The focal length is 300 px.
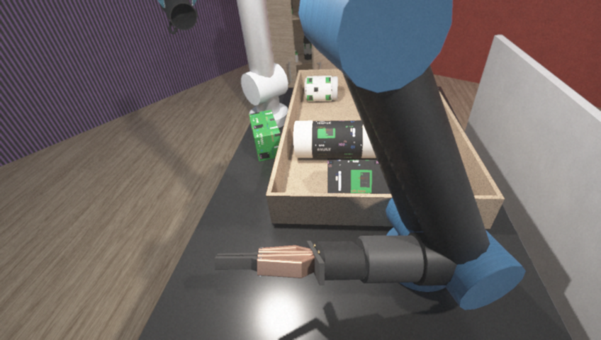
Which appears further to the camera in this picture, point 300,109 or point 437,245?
point 300,109

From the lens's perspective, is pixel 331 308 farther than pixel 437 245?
Yes

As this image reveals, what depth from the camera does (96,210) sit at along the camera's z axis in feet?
6.657

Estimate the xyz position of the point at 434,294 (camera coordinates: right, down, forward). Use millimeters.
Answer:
(202, 188, 461)

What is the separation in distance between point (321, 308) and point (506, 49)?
0.849m

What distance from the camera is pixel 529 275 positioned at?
18.62 inches

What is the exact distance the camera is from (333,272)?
348 millimetres

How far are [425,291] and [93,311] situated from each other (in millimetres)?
1638

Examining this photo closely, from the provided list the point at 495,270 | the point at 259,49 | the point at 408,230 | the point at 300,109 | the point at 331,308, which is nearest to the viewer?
the point at 495,270

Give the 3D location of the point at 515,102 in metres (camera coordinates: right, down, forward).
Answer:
(0.553, -0.174, 0.783)

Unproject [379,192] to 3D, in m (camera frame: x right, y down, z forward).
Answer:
(0.148, 0.042, 0.570)

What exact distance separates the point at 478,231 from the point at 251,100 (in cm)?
65.1

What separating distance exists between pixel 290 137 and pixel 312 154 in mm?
112

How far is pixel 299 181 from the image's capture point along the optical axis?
0.680 metres

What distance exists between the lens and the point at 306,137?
0.688m

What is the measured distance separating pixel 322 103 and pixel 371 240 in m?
0.662

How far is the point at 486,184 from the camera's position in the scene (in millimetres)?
546

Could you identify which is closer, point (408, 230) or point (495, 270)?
point (495, 270)

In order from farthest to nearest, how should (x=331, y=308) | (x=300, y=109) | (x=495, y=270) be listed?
1. (x=300, y=109)
2. (x=331, y=308)
3. (x=495, y=270)

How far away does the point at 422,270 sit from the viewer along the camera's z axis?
366mm

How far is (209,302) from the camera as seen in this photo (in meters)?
0.476

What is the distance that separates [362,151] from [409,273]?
14.25 inches

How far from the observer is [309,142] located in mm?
689
